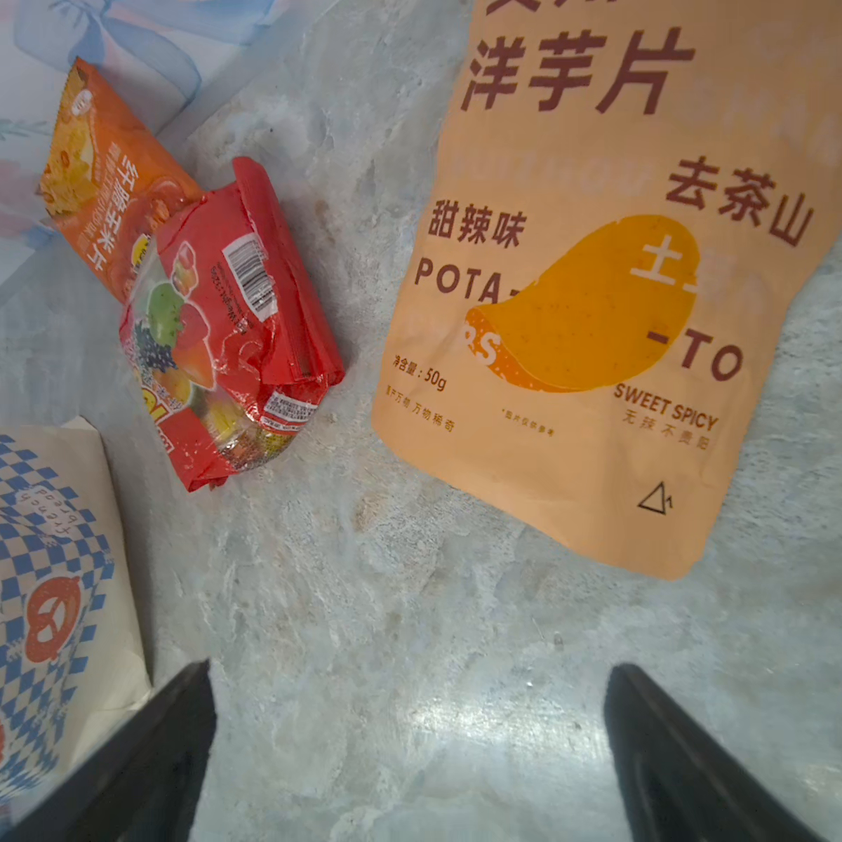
> Straight-line distance from the fingertips of the gripper to the orange packet at (108, 191): at most 20 inches?
(A) No
(B) Yes
(B) Yes
> Judging by the picture, is the gripper right of the red packet at (224, 328) or left of it?
(A) left
(B) right
(B) right
> The orange packet at (108, 191) is the goal: which vertical direction on screen gets the red packet at (224, 328) there?
(A) up
(B) down
(A) up
